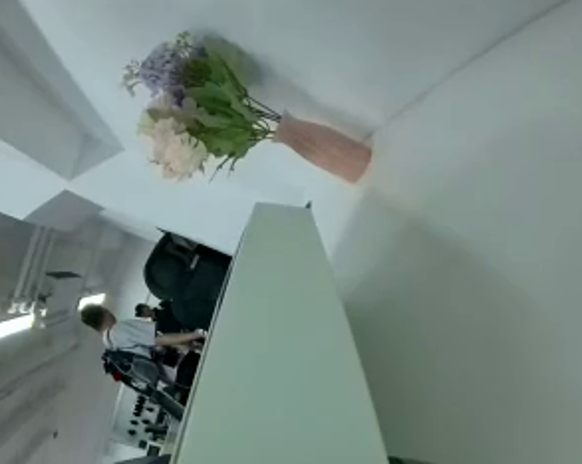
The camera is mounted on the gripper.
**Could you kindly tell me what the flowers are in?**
A pinkish-brown vase

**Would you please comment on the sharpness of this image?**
Somewhat soft and slightly blurry

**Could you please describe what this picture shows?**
The picture, which appears turned on its side, shows a pinkish-brown vase of purple and cream flowers on a white surface beside a long pale panel, with people and equipment in a room in the background.

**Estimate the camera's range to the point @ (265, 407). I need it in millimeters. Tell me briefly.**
92 mm or so.

